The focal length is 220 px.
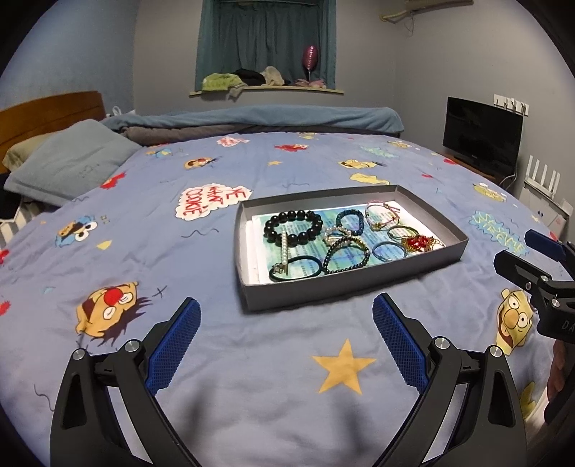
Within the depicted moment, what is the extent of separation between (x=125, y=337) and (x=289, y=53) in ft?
10.355

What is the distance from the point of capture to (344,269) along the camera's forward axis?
25.1cm

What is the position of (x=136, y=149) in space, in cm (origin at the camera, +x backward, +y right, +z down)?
(-86.5, -76.7, -44.6)

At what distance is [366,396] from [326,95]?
8.354ft

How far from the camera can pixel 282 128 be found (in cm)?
110.3

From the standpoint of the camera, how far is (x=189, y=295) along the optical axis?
0.220 metres

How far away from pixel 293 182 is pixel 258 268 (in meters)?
0.280

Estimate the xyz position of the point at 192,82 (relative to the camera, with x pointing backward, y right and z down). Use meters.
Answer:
(-1.685, -0.965, -1.569)

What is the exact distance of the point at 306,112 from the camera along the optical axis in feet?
3.660

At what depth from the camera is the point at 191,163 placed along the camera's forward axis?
64.4cm

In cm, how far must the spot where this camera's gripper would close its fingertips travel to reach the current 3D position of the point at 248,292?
7.2

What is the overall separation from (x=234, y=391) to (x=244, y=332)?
0.056 metres

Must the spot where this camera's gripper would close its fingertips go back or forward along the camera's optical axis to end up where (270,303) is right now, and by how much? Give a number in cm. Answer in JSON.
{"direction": "forward", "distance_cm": 7.2}

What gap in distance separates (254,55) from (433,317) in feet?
10.003

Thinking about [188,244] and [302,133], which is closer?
[188,244]

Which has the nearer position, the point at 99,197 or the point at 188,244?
the point at 188,244

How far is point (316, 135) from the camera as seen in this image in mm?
1036

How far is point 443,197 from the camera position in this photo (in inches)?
16.86

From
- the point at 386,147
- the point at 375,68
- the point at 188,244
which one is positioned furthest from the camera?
the point at 375,68

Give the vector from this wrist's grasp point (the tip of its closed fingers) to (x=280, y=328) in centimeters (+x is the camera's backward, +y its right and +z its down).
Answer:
(-5.6, -0.6, 4.7)

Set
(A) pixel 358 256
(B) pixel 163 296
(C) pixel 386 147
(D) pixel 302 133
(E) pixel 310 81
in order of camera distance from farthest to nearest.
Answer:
(E) pixel 310 81 > (D) pixel 302 133 > (C) pixel 386 147 > (A) pixel 358 256 > (B) pixel 163 296

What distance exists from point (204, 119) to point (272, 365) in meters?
1.197

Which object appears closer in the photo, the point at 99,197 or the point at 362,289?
the point at 362,289

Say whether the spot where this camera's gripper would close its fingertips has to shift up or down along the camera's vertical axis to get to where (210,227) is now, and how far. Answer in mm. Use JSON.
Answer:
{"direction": "up", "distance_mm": 50}

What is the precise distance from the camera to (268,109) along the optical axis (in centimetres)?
108.5

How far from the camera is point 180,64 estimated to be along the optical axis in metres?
1.530

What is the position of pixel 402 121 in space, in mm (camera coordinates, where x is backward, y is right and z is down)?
(-1999, 1293, -1305)
